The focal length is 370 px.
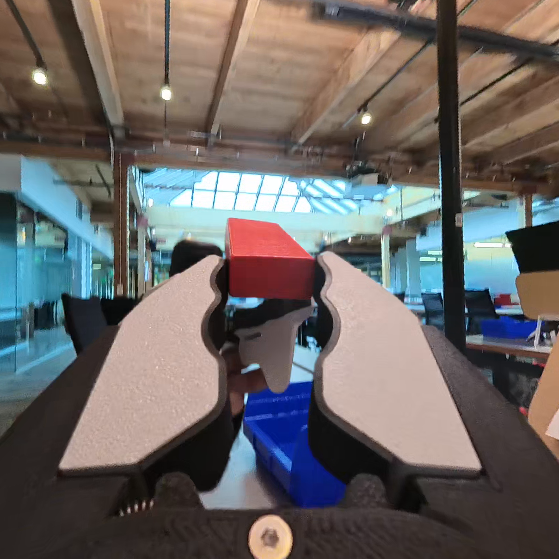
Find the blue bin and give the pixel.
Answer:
(287, 447)

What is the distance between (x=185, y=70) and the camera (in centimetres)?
401.9

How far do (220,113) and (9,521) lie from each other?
4.981 metres

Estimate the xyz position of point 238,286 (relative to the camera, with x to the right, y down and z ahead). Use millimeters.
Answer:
(-14, 2, 124)

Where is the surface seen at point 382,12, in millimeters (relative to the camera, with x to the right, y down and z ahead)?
(808, -2105, 2952)

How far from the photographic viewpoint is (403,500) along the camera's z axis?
0.065m

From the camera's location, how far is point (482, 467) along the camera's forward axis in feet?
0.209

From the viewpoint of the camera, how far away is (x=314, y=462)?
43.9 centimetres

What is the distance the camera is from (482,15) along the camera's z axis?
330.4 centimetres

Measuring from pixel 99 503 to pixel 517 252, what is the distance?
2218mm

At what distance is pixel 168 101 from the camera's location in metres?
4.615

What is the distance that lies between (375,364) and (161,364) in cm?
4.7

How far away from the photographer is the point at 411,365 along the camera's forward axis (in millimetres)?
83

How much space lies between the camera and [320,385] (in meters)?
0.077
